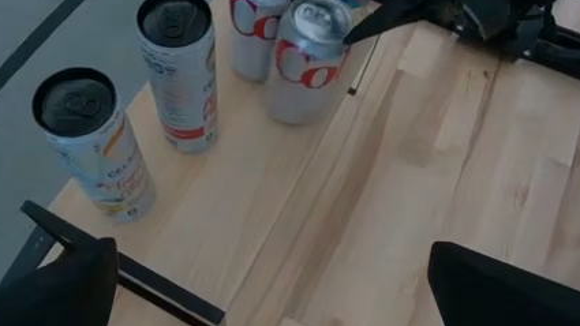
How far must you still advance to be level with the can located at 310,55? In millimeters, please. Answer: Roughly 291 millimeters ahead of the tips.
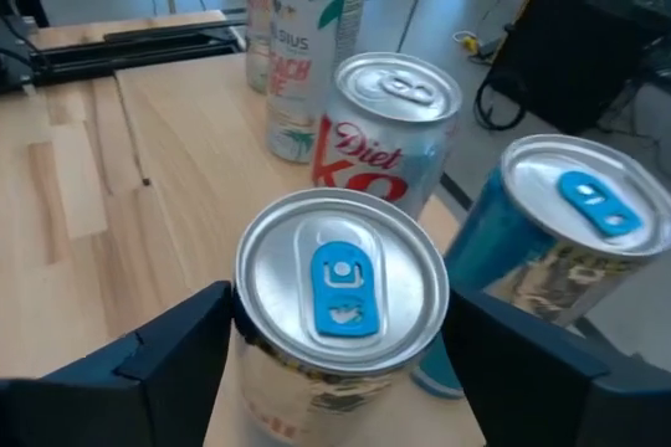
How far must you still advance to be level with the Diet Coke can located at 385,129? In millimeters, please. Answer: Roughly 71 millimeters ahead of the tips.
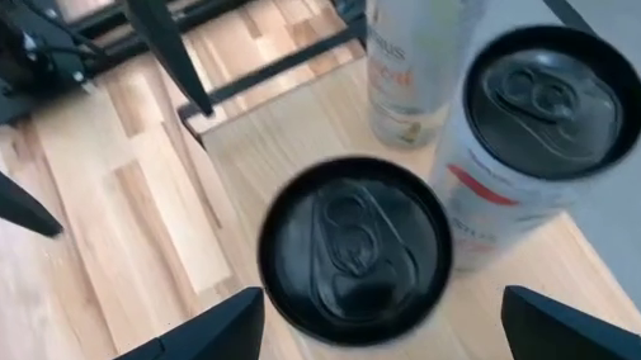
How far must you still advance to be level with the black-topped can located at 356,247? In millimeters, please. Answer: Roughly 10 millimeters ahead of the tips.
